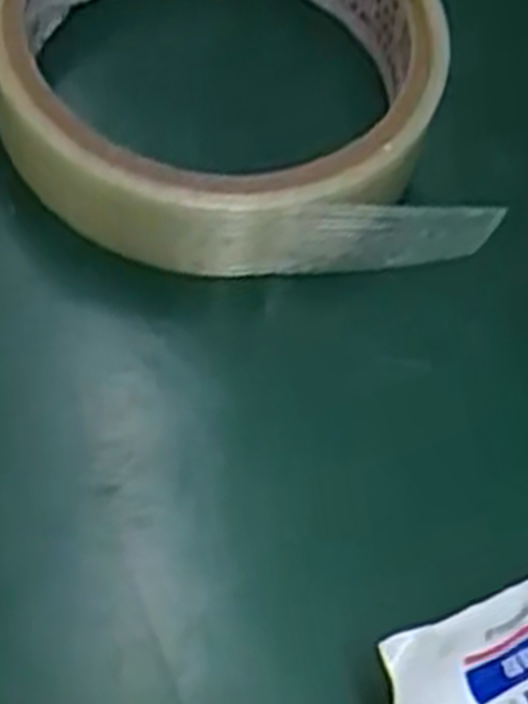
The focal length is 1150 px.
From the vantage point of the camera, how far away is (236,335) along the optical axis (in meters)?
0.23

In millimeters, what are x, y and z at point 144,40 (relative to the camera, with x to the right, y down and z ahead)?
(-28, -71, 276)

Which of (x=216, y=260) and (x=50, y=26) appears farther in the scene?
(x=50, y=26)

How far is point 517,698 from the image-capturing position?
18.2cm

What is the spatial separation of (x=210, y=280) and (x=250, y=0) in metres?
0.08

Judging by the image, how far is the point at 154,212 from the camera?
214mm

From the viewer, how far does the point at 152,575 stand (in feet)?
0.64

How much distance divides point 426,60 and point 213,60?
57 mm

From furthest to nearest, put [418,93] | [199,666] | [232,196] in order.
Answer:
[418,93]
[232,196]
[199,666]

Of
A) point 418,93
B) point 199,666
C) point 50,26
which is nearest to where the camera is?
point 199,666

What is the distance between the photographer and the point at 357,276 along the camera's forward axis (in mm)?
234

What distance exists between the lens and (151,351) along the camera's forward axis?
216mm

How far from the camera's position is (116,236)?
0.22 meters

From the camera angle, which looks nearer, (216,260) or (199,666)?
(199,666)

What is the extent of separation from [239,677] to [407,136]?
0.11 m

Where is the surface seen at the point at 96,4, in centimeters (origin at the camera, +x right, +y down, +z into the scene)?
(-3.8, -7.8, 26.9)

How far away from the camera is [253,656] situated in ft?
0.62

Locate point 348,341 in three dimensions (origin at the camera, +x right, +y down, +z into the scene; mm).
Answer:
(16, -2, 229)

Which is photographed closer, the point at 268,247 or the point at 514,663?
the point at 514,663

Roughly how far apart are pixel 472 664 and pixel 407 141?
101mm

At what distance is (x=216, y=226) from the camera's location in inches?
8.59

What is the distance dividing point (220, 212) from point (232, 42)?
77mm

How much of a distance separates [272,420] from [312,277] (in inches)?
1.23
